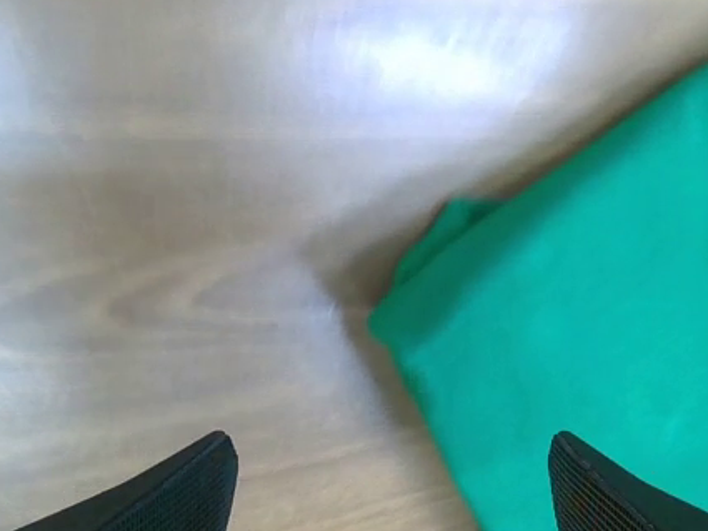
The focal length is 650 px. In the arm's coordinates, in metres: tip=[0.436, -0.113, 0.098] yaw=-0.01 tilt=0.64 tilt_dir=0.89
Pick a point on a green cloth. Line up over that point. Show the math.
Green cloth: pixel (702, 297)
Where the gripper would land: (297, 340)
Offset right in the image ≈ 0.141 m
Offset up in the image ≈ 0.005 m
Image right, in the arm's axes = (cos(yaw), sin(yaw)) = (cos(-0.01), sin(-0.01)) = (1.000, -0.010)
Image up, in the arm's axes = (-sin(yaw), cos(yaw)) = (0.010, 1.000)
Move = offset right * image right + offset up * image up = 0.141 * (1.000, -0.010) + 0.005 * (0.010, 1.000) = (0.141, 0.004) m
New position = tip + move = (0.436, -0.113) + (0.141, 0.004) = (0.577, -0.109) m
Distance to move = sqrt(0.141^2 + 0.004^2) = 0.141 m
Lined up to begin with (within 0.02 m)? 0.141 >= 0.02, so no
